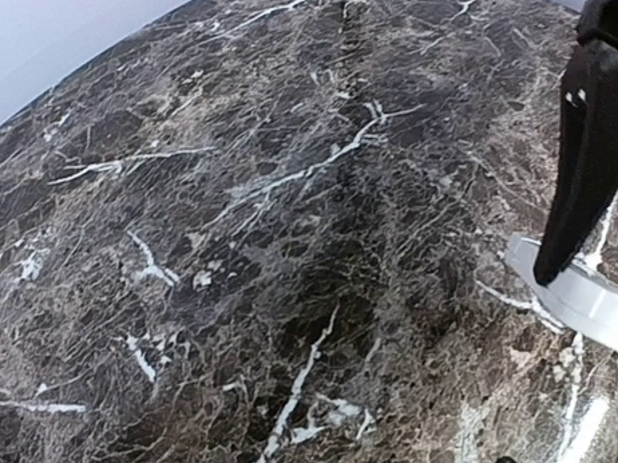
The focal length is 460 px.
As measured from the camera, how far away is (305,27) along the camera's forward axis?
1.671ft

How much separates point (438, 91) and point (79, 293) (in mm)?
366

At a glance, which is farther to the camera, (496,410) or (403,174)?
(403,174)

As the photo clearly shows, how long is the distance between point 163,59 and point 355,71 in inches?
8.87

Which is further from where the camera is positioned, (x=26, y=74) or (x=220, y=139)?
(x=26, y=74)

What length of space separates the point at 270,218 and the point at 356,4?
0.35 metres

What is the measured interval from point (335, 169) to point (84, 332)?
231 millimetres

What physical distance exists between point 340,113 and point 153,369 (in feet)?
0.89

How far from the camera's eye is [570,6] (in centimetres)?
57.5

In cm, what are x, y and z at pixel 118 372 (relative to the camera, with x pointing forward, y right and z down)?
(28.2, -12.9, 9.4)

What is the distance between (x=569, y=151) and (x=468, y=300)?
19.0 cm

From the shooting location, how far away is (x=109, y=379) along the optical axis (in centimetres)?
27.9

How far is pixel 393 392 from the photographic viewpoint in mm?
263

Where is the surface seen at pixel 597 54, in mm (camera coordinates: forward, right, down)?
(102, 78, -49)

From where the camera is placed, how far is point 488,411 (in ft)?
0.82

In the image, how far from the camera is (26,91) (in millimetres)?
497

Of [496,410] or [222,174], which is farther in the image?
[222,174]

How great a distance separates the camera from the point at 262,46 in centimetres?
49.1

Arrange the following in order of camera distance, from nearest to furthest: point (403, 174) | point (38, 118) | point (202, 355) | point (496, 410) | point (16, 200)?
1. point (496, 410)
2. point (202, 355)
3. point (403, 174)
4. point (16, 200)
5. point (38, 118)

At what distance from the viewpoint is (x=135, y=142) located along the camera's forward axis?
1.355 feet

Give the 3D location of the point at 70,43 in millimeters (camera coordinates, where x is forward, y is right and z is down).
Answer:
(512, -312, -248)

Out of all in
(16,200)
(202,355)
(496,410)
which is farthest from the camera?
(16,200)

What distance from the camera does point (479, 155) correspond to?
369 millimetres
